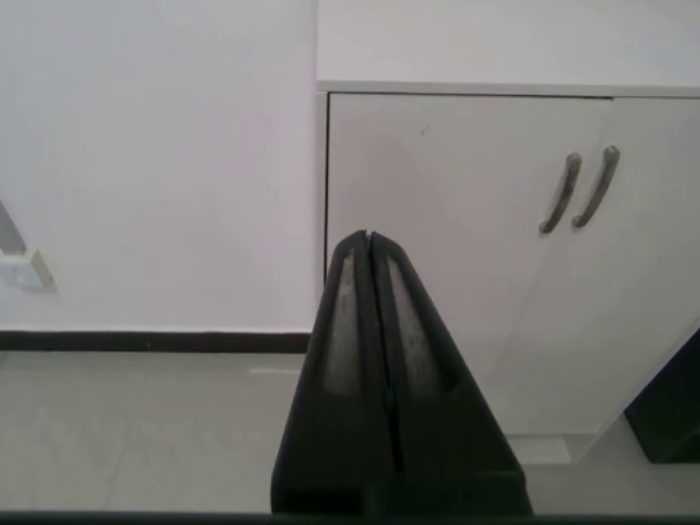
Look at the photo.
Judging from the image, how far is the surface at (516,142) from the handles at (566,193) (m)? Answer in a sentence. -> I get 0.085 m.
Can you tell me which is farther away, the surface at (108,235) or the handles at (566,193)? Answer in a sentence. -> That would be the surface at (108,235).
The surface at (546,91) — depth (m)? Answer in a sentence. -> I'd estimate 0.445 m.
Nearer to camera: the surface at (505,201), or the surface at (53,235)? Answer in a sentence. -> I'd say the surface at (505,201).
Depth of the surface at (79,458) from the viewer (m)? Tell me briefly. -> Maybe 0.988 m.
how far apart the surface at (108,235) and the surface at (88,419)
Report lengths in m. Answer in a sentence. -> My estimate is 0.438 m.
